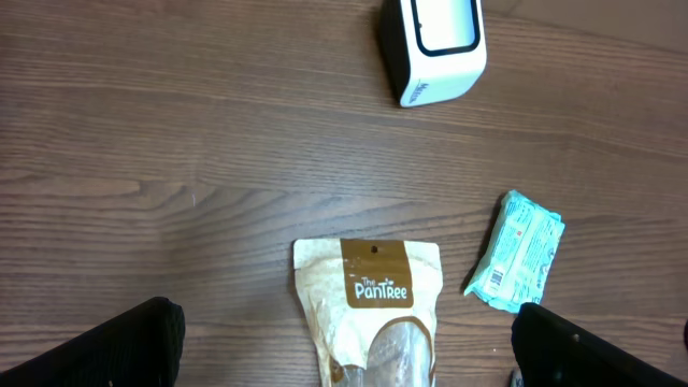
What's the z-distance of the surface at [34, 267] from the camera?
0.283 m
Compare the depth of the surface at [288, 205] and the surface at [593, 42]. Which is farther?
the surface at [593, 42]
Now determine: the surface at [103, 170] or the surface at [500, 191], which is farther from the camera?
the surface at [500, 191]
